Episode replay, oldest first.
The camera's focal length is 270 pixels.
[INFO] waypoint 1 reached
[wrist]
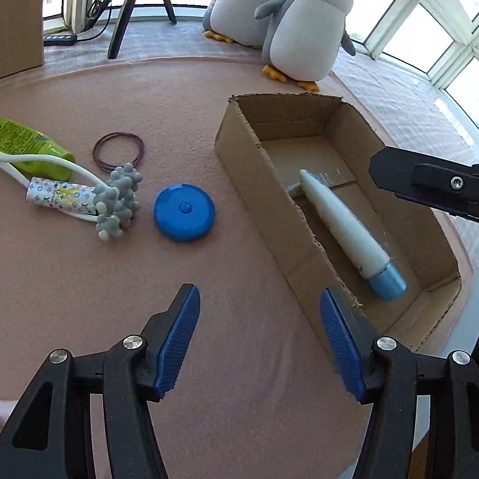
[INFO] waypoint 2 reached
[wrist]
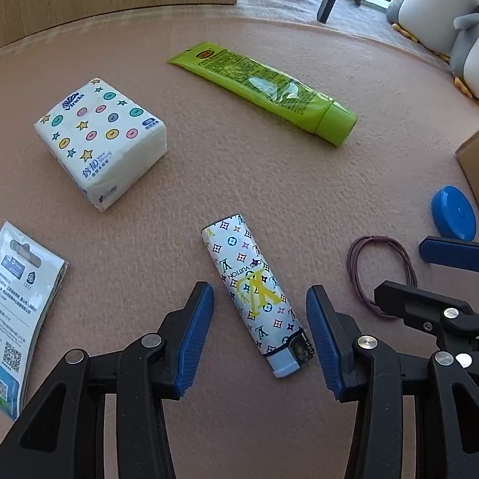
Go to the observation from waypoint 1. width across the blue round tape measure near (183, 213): 5 cm.
